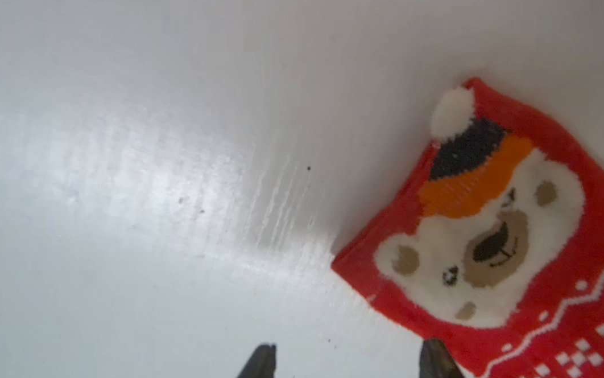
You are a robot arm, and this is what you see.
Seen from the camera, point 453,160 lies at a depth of 11 cm.
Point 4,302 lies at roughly 13 cm from the camera.
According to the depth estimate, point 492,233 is 11 cm from the camera.
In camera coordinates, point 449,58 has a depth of 11 cm.
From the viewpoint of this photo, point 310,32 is 10 cm away.
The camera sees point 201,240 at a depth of 13 cm.
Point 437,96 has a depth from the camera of 11 cm.
